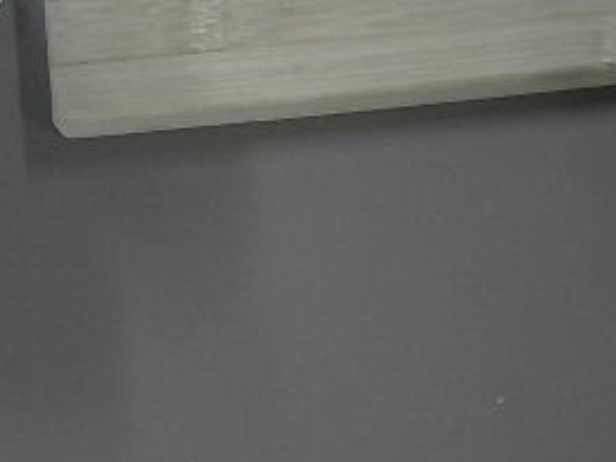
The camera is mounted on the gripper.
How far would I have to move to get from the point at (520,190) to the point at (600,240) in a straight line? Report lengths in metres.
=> Roughly 0.031 metres.
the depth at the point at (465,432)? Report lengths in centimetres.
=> Approximately 35.6 centimetres.
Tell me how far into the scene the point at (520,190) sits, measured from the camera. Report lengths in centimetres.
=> Its depth is about 37.4 centimetres.
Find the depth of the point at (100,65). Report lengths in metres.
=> Around 0.366 metres.
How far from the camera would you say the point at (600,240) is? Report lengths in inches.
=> 14.6 inches or so.
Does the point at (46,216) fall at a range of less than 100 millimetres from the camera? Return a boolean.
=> False
